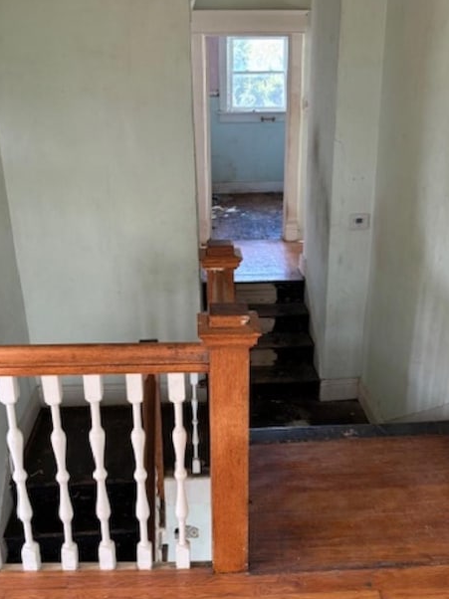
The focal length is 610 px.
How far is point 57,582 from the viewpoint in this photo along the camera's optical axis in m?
1.88

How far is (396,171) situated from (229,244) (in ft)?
3.79

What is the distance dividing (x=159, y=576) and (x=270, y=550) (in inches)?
15.7

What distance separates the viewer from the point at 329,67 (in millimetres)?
4009

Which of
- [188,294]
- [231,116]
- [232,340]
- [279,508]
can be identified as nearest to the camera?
[232,340]

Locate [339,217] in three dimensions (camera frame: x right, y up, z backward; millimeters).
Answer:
(766, 544, -4024)

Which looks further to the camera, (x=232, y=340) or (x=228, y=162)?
(x=228, y=162)

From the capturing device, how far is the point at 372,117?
3822 millimetres

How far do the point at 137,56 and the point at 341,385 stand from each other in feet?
8.68

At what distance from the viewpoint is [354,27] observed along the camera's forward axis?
11.9 ft

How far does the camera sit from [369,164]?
154 inches

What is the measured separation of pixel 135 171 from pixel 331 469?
2.26 meters

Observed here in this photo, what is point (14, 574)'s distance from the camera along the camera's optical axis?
1.91 m

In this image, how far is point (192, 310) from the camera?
4223 mm

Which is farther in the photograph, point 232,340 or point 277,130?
point 277,130

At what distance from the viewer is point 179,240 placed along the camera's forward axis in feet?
13.3

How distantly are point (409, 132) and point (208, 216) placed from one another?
3.33 m

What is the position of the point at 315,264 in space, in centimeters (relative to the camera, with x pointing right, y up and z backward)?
(70, 27, -470)

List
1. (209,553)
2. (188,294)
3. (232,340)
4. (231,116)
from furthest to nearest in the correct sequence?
(231,116)
(188,294)
(209,553)
(232,340)

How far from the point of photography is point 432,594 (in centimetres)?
186

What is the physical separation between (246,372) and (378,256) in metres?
2.47

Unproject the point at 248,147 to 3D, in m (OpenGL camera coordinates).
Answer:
(0.34, 2.16, -8.65)
